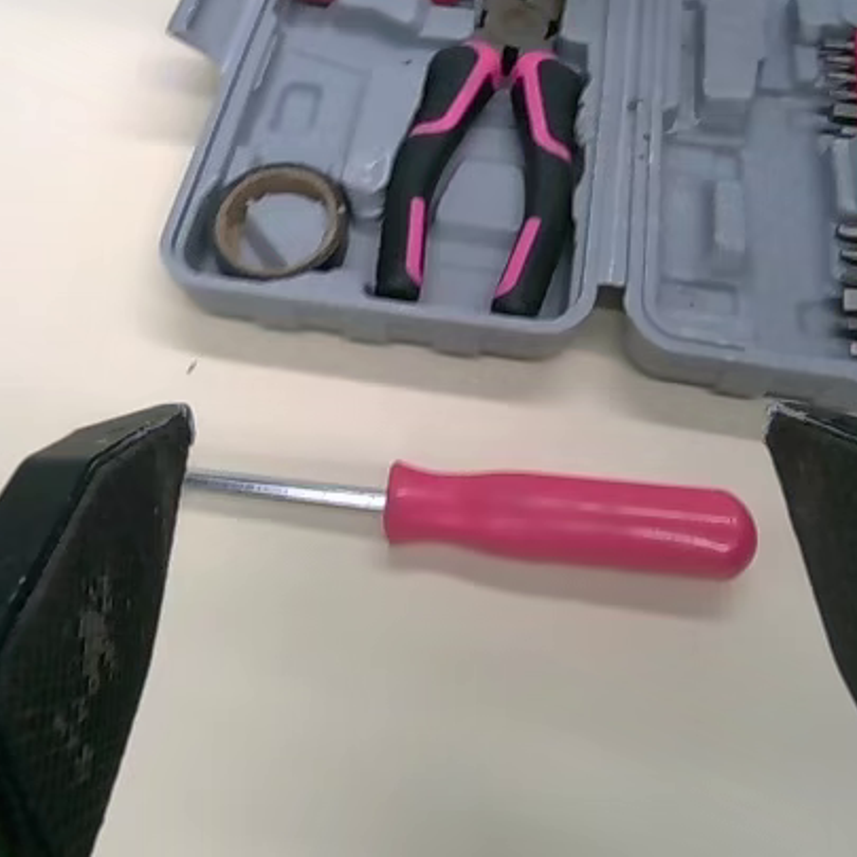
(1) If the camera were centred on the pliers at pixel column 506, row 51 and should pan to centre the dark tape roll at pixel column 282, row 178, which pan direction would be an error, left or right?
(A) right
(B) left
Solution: A
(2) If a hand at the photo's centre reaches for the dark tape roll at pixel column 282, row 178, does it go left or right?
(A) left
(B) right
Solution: A
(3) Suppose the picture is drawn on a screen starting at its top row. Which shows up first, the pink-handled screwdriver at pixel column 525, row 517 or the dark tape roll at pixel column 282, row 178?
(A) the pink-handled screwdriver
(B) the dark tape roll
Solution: B
